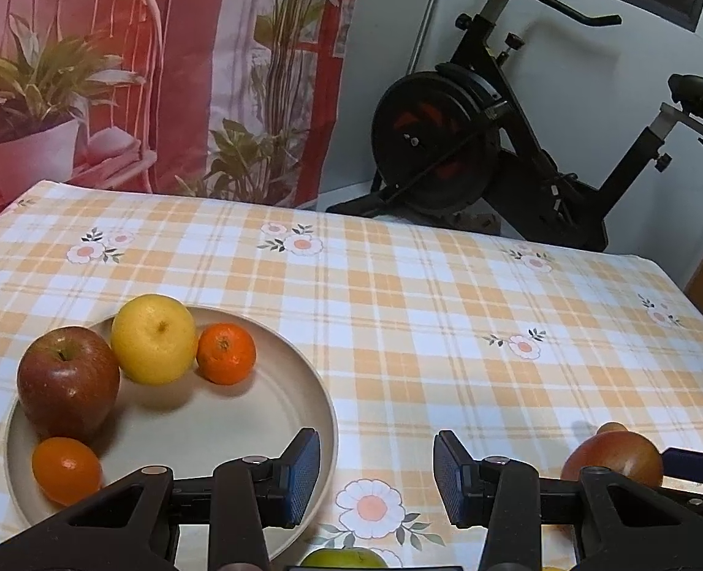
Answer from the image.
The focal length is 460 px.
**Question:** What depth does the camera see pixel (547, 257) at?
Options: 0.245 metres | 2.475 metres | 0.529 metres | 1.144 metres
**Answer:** 0.529 metres

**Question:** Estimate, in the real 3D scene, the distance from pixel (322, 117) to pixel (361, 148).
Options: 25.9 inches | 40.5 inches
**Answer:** 25.9 inches

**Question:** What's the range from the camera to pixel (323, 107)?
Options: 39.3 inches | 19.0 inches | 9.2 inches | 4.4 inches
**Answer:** 39.3 inches

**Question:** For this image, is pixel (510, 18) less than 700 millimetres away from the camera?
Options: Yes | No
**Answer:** No

